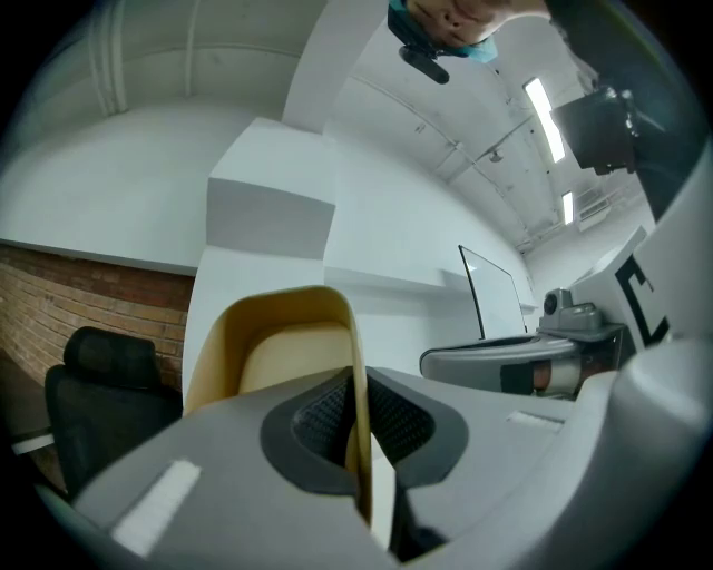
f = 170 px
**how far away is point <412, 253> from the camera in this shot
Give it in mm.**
Approximately 859 mm.

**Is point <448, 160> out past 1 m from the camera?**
Yes.

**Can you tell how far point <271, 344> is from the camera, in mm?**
Approximately 144 mm.

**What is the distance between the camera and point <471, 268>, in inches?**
Approximately 33.9 in.

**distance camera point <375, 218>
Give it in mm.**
Approximately 831 mm.

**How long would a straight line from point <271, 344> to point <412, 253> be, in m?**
Approximately 0.846 m.

